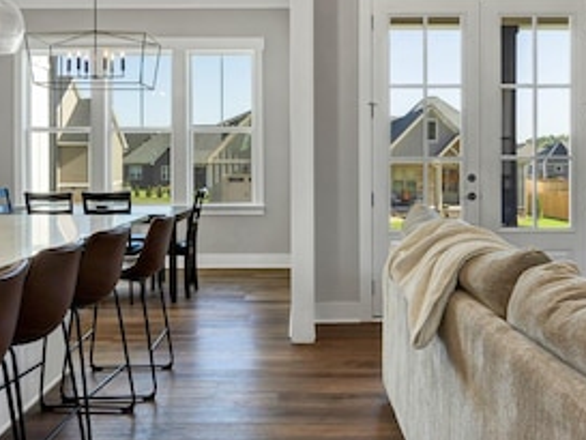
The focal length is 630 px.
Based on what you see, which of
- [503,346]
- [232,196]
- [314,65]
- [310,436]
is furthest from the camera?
[232,196]

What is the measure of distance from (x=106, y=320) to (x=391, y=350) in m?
2.53

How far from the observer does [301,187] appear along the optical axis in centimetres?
408

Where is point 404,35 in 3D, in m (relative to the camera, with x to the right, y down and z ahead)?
(0.78, -1.30, 4.30)

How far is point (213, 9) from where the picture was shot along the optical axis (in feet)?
22.2

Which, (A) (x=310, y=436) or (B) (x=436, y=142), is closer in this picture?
(A) (x=310, y=436)

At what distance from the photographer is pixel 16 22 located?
10.3 feet

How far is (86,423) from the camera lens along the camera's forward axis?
262cm

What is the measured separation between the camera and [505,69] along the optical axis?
4.32 m

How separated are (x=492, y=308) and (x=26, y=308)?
4.63 feet

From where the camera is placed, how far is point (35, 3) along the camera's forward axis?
666cm

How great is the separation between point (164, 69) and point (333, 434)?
517cm

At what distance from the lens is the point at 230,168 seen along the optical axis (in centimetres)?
708

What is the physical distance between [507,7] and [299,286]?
2.40m

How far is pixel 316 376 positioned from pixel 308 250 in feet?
3.10

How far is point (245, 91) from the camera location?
6.97 meters

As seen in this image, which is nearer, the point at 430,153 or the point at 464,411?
the point at 464,411

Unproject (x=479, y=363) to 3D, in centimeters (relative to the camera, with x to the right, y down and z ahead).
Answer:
(44, 33, 153)

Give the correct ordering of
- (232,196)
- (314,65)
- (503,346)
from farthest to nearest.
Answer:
(232,196) > (314,65) > (503,346)

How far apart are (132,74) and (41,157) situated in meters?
1.37

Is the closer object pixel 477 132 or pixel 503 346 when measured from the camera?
pixel 503 346

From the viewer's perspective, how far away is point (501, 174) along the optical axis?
14.4 ft

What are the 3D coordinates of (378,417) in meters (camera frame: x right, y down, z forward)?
(0.38, 0.87, 2.91)
